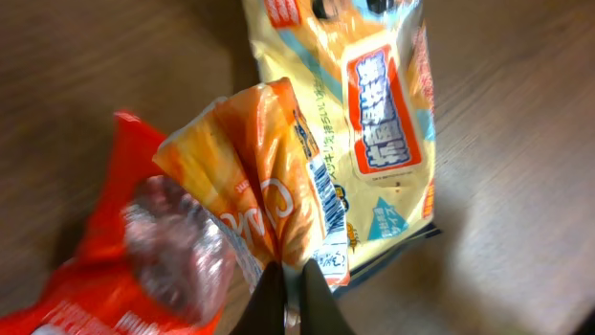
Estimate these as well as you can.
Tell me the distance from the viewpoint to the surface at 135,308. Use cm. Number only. 16.9
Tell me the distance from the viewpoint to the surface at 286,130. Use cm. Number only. 9.2
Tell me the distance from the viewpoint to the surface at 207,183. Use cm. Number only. 9.5
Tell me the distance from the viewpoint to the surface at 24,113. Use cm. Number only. 17.8
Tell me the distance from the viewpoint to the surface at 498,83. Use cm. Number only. 29.6
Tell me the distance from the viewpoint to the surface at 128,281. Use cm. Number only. 17.0
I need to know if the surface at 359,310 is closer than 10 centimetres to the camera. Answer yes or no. no
